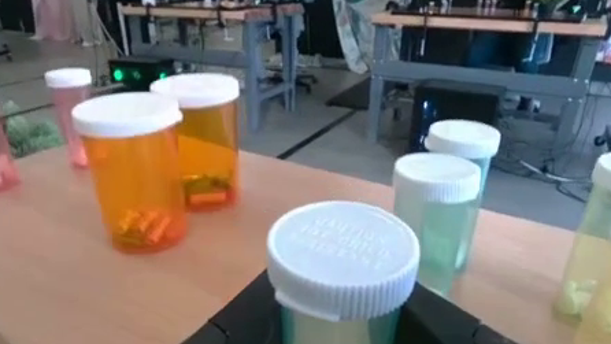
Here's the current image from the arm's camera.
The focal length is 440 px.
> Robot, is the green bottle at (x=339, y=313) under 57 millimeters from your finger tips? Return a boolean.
True
